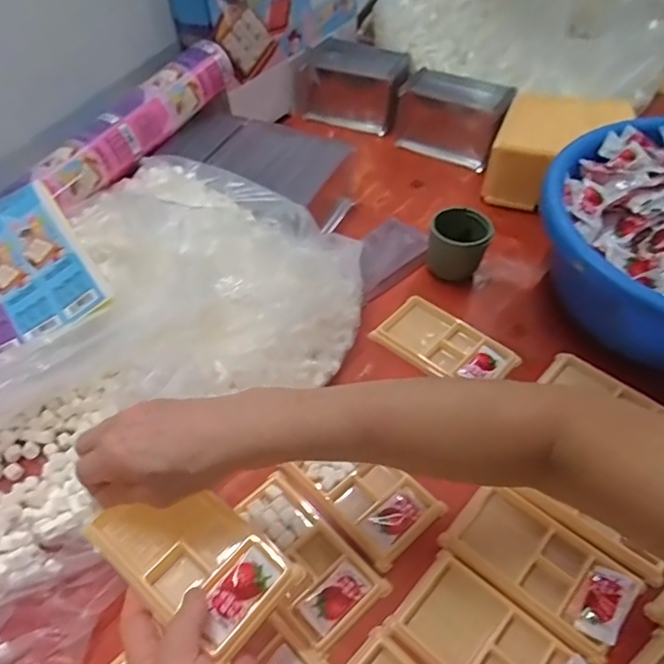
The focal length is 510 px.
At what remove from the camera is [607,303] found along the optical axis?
1.561 feet

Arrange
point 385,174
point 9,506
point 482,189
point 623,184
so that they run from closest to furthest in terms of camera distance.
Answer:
point 9,506
point 623,184
point 482,189
point 385,174

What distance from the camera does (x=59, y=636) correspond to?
35.5 cm

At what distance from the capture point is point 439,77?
779mm

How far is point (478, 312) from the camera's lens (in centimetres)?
60.1

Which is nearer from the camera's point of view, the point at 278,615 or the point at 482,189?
the point at 278,615

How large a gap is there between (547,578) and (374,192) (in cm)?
51.7

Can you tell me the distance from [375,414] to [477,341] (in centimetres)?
28.0

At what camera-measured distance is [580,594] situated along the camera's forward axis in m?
0.386

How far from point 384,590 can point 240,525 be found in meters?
0.132

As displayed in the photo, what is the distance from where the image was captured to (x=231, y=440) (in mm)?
300

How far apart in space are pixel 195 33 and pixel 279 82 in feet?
0.472

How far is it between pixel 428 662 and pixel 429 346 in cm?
30.2

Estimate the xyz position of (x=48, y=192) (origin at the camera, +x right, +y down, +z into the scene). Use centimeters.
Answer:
(-29.1, -14.0, 53.0)

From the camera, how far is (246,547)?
0.320 m

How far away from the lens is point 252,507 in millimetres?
423

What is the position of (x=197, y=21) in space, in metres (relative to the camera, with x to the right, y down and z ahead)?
(-0.172, -0.390, 0.697)

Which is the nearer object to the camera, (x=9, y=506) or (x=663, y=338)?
(x=9, y=506)

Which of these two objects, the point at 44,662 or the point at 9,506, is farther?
the point at 9,506

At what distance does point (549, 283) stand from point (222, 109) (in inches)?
19.08

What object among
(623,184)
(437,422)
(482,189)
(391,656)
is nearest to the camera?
(437,422)

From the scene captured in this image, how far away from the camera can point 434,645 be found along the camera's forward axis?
1.162ft

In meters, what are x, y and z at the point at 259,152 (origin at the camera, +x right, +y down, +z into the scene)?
(-0.096, -0.230, 0.698)
